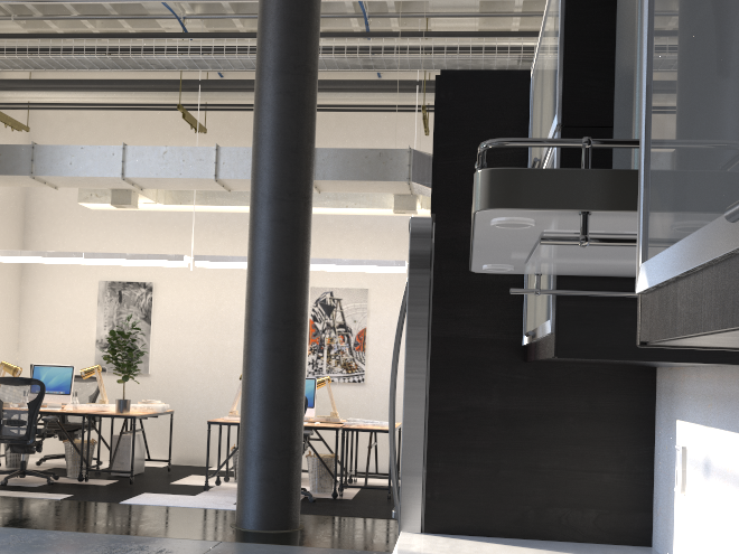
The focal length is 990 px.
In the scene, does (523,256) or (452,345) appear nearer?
(523,256)

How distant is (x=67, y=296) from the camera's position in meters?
12.9

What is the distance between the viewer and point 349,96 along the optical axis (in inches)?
456

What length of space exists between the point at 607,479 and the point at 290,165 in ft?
18.9

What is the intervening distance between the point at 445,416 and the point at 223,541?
16.4 ft

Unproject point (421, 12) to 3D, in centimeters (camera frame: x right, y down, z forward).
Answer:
(55, -282, 1077)

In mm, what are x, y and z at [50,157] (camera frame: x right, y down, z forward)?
(-2973, -1117, 9227)

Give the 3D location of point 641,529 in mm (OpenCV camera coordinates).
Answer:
(731, 682, 2673)

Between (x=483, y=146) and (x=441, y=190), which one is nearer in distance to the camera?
(x=483, y=146)

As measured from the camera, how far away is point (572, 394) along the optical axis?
2.72 meters

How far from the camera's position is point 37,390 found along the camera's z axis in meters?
9.87

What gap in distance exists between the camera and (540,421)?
2.72 metres

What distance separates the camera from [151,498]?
936 cm

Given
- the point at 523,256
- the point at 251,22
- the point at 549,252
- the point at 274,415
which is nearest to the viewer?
the point at 549,252

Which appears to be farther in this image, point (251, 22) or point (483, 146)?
point (251, 22)

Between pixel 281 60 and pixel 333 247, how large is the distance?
464cm

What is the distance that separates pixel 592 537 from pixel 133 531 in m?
5.60

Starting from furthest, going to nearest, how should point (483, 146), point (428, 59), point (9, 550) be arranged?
point (428, 59) → point (9, 550) → point (483, 146)

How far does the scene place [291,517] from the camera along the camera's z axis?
26.1ft

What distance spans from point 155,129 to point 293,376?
6.07 meters

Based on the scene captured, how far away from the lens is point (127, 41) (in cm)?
1118

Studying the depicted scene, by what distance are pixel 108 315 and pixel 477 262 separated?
11644 mm

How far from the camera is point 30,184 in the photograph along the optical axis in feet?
31.7
